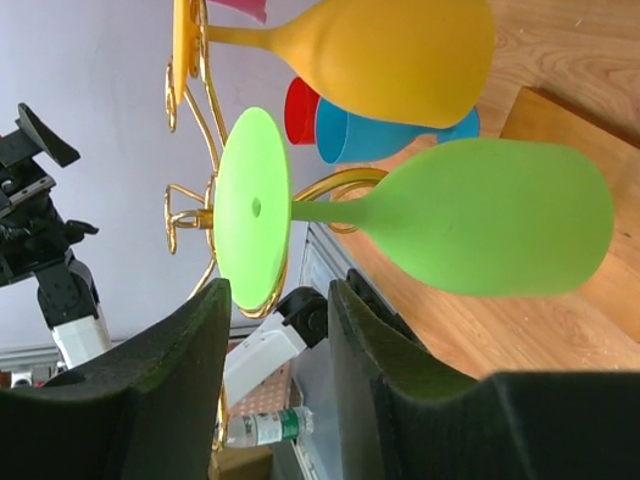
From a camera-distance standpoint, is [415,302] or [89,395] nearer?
[89,395]

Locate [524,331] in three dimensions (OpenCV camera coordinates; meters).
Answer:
(0.206, 0.093, 0.487)

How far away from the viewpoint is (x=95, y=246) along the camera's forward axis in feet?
2.824

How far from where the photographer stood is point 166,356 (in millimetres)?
86

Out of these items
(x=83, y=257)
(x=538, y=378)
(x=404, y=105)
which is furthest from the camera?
(x=83, y=257)

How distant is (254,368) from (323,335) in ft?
0.363

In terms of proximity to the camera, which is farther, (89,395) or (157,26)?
(157,26)

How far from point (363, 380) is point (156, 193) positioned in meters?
0.844

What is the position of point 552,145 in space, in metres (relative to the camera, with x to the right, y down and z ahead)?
(0.114, -0.047, 0.236)

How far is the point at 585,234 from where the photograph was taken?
0.218 meters

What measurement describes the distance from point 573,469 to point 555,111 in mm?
449

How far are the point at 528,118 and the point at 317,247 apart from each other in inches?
22.77

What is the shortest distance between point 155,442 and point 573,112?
1.422 ft

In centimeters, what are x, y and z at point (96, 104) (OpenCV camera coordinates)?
(-36.2, -22.1, 74.5)

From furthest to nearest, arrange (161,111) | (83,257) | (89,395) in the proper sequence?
(83,257) > (161,111) > (89,395)

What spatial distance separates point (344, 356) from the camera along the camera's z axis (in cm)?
9.9

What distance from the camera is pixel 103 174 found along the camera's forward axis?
804mm

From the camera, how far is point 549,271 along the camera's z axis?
21.9 cm

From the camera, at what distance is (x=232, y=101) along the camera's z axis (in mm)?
824

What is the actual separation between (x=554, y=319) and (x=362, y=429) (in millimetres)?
437

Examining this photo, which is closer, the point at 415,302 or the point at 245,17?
the point at 415,302

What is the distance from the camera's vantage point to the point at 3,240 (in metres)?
0.511

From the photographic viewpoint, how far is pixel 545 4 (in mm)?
443
